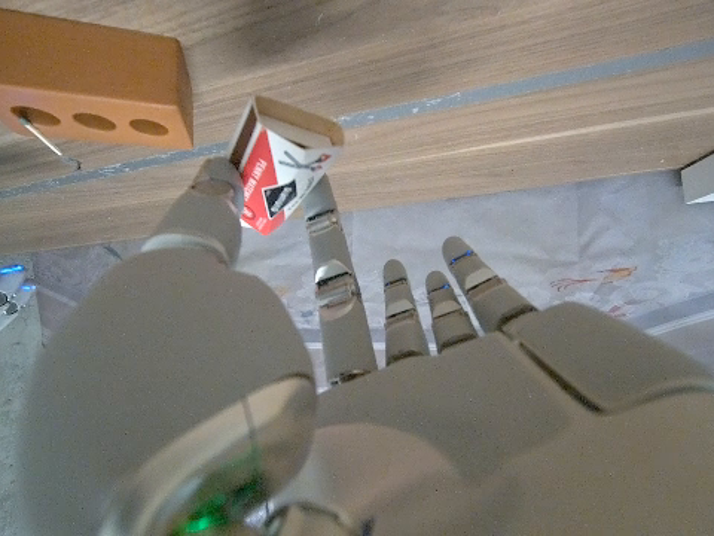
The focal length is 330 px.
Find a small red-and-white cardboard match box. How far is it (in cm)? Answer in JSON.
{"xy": [289, 140], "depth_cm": 11.7}
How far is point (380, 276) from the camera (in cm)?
53.3
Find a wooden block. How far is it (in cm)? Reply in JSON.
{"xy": [92, 79], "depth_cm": 17.5}
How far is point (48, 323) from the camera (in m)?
0.759
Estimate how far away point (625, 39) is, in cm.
21.2
